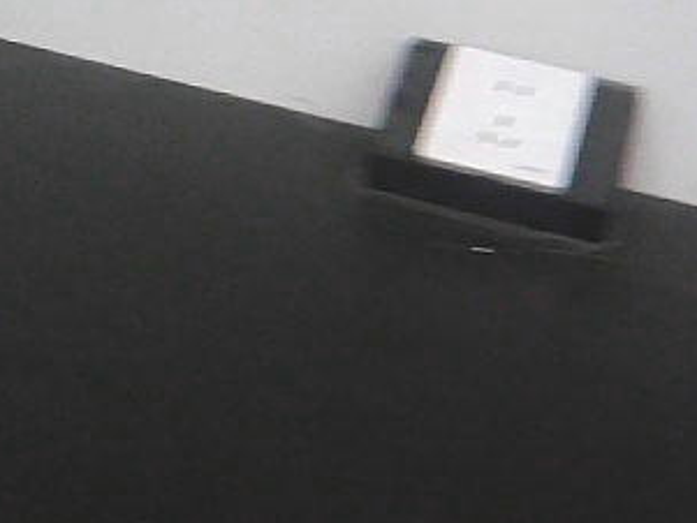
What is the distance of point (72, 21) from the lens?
0.78 meters

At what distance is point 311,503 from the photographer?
1.387 ft

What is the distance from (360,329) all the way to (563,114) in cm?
21.2

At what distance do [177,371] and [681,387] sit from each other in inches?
8.97

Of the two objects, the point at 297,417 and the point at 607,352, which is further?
the point at 607,352

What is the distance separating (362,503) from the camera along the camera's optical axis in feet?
1.40

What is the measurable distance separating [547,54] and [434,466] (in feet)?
1.08

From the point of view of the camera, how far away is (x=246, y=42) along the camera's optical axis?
749 mm

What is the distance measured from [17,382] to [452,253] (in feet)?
0.78

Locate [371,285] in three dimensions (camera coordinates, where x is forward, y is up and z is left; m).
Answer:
(0.573, -0.012, -0.012)

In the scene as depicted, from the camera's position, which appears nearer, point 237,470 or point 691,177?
point 237,470

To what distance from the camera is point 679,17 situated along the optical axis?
652 mm

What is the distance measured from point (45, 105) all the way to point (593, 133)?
0.33 m

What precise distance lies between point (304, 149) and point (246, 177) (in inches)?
2.28

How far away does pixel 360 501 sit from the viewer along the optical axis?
0.43 metres

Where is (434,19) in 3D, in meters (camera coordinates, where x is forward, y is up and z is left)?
(0.701, 0.147, -0.052)

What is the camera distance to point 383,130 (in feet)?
2.19

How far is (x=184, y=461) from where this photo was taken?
43.8cm

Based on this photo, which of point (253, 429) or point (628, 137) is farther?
point (628, 137)

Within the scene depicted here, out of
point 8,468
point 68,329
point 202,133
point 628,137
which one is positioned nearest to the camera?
point 8,468

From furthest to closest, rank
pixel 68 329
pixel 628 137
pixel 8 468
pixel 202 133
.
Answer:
pixel 202 133 → pixel 628 137 → pixel 68 329 → pixel 8 468

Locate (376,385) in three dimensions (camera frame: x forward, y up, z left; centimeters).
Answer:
(49.4, -5.4, -1.2)

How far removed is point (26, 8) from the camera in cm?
78.8
